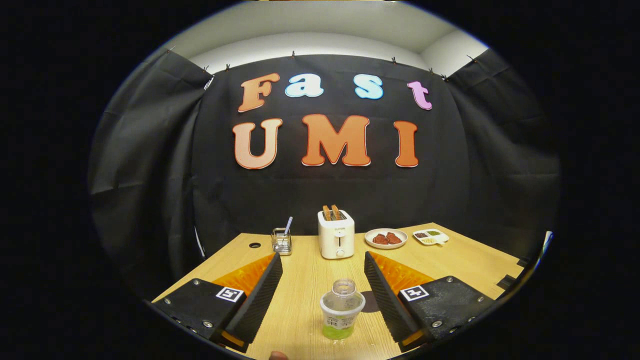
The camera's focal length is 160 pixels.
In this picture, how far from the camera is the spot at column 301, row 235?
The depth of the spot at column 301, row 235 is 80.6 centimetres.

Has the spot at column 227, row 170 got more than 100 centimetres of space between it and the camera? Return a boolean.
False

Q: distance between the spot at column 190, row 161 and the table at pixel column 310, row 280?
The distance of the spot at column 190, row 161 from the table at pixel column 310, row 280 is about 95.5 centimetres.

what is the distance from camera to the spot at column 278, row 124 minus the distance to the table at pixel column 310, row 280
Along the optical axis, the spot at column 278, row 124 is offset behind the table at pixel column 310, row 280 by 38.3 centimetres.

